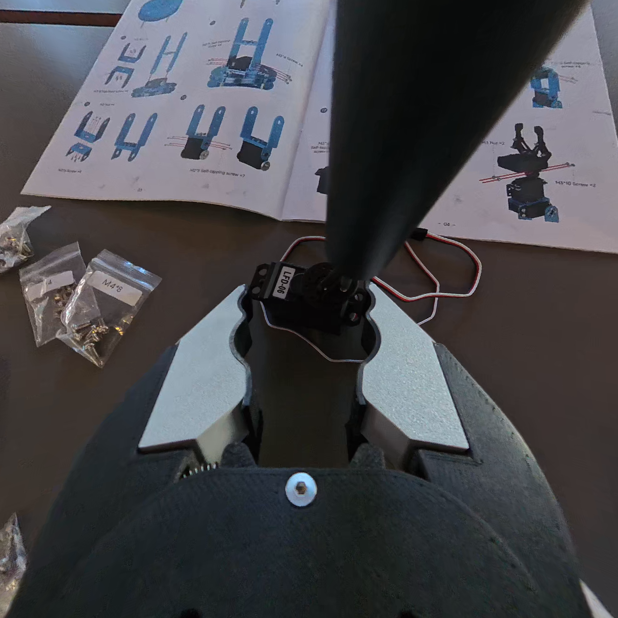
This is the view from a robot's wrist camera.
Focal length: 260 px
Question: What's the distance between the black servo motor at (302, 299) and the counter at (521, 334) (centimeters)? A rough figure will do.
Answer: 12 cm

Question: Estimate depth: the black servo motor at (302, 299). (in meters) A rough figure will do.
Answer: 0.11 m

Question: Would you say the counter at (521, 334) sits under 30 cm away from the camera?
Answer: yes

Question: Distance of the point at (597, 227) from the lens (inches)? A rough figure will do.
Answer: 6 in

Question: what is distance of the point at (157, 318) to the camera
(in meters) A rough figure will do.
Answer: 0.16 m

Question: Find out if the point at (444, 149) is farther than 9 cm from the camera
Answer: no

